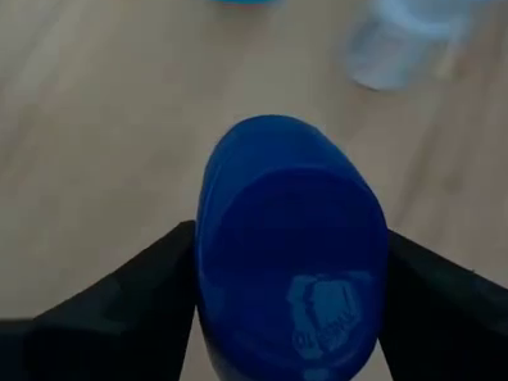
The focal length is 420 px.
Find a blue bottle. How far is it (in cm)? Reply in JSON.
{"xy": [290, 236], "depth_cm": 8.2}
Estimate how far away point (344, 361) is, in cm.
8.0
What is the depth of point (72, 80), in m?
0.40
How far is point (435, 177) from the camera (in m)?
0.41
